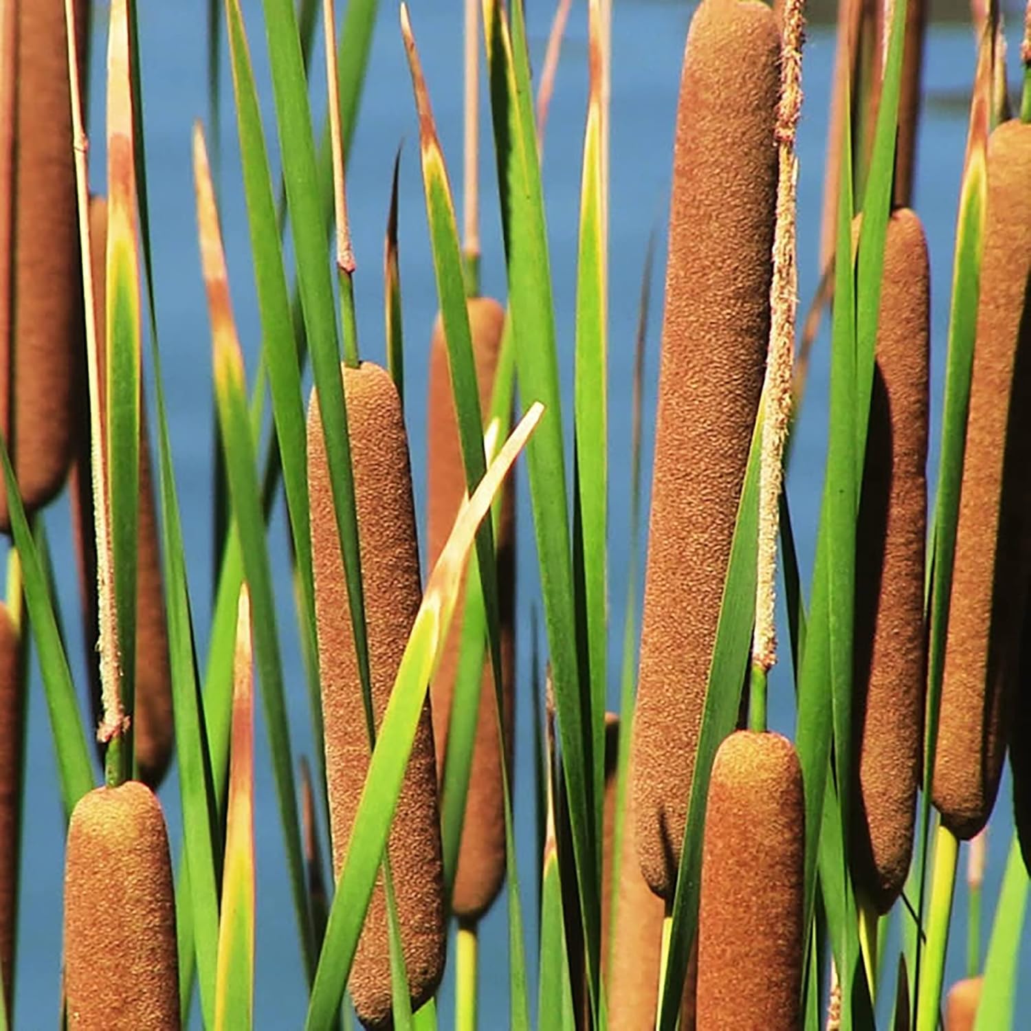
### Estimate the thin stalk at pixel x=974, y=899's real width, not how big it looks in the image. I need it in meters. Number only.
0.004

